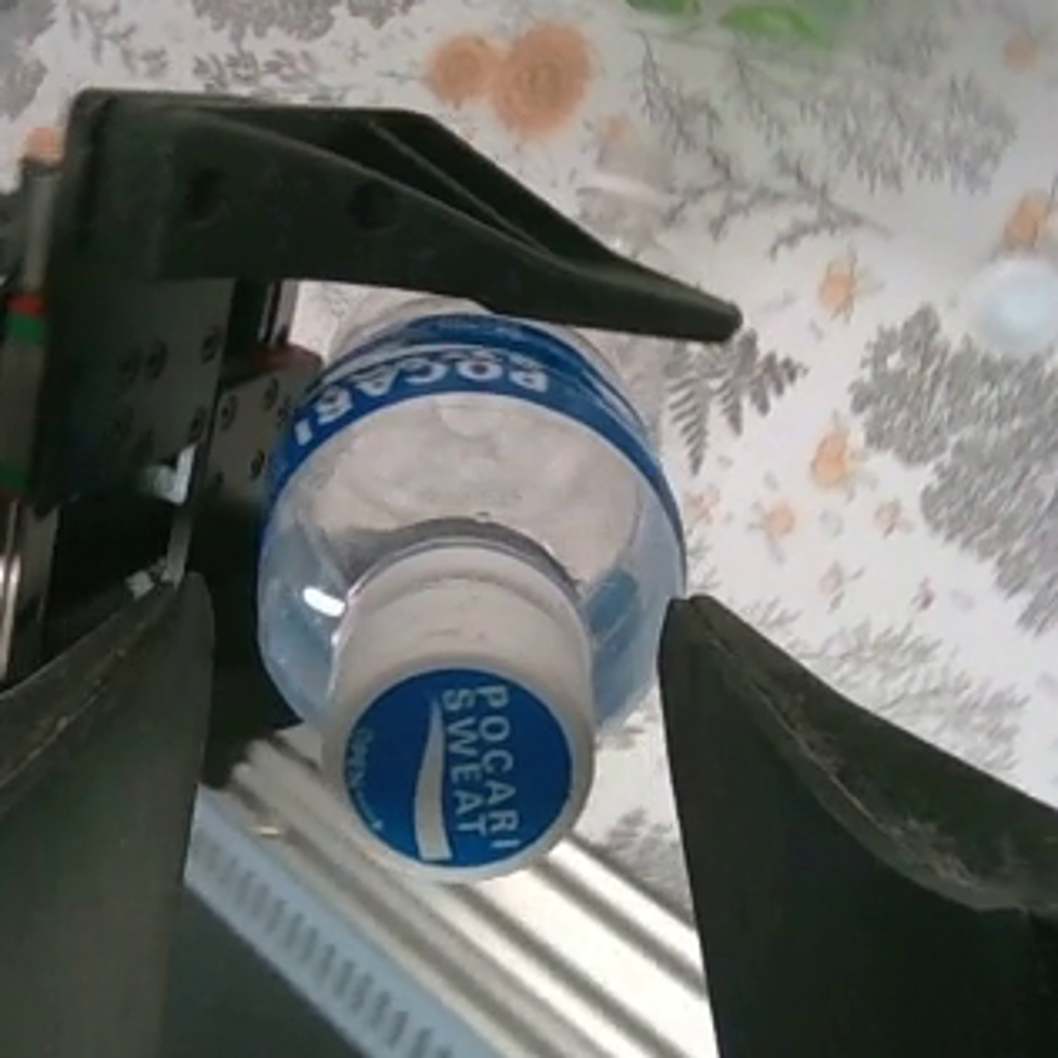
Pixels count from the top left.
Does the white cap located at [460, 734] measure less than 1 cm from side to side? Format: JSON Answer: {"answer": false}
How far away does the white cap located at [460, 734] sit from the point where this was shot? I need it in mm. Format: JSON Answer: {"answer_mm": 136}
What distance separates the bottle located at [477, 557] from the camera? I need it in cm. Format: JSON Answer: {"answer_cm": 15}
